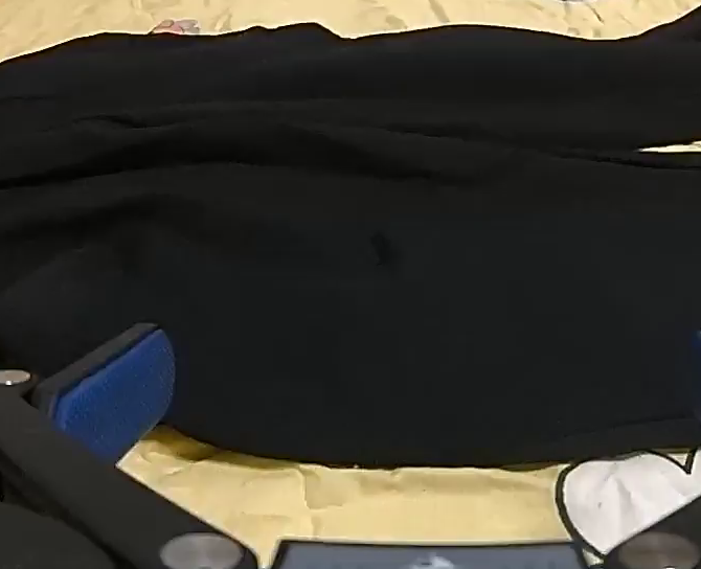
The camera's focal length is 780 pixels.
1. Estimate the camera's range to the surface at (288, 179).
33.6 centimeters
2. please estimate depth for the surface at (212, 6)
56.4 centimeters
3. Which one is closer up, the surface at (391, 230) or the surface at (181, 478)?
The surface at (181, 478)
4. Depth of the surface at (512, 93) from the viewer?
37.6 centimeters
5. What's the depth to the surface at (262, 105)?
36.4 centimeters
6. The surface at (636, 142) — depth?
35.2 centimeters
